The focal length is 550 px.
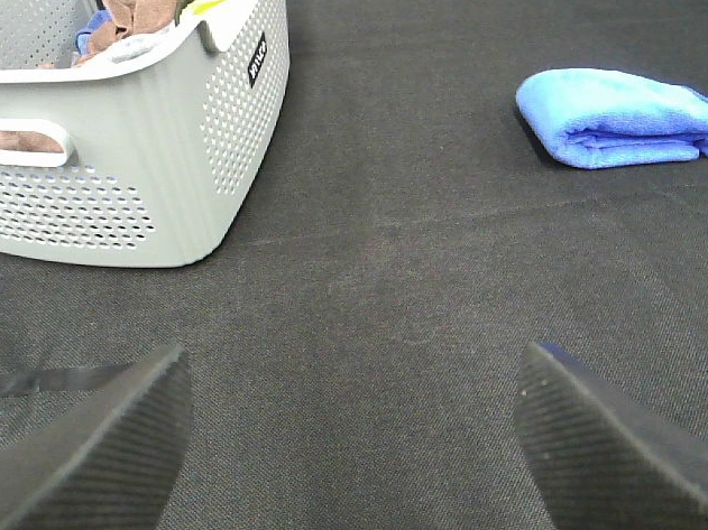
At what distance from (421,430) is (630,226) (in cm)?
26.2

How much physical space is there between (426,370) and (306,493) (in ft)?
0.374

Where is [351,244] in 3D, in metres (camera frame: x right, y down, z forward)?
(-0.002, -0.017, 0.467)

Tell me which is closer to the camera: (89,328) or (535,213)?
(89,328)

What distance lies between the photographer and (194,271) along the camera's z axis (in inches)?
17.71

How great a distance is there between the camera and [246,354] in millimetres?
403

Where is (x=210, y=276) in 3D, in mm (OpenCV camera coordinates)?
(-115, 9, 447)

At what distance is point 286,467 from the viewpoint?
1.163 feet

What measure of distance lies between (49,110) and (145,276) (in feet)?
0.514

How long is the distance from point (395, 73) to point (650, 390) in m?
0.415

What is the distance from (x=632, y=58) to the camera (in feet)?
2.090

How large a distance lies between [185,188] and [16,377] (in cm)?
17.6

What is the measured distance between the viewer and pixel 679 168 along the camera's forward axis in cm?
52.1

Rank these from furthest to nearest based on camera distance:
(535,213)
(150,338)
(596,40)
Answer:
1. (596,40)
2. (535,213)
3. (150,338)

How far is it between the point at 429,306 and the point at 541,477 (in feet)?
1.041

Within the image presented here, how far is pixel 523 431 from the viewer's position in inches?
4.68

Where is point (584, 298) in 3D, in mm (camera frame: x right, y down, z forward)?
(178, 26, 432)

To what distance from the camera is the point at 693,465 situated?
7.5 cm

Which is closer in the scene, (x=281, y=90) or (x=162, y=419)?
(x=162, y=419)

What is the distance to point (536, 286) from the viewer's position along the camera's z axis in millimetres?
439

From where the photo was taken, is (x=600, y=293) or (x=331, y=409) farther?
(x=600, y=293)

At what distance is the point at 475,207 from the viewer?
49.3cm

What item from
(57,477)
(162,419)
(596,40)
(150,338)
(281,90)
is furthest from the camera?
(596,40)
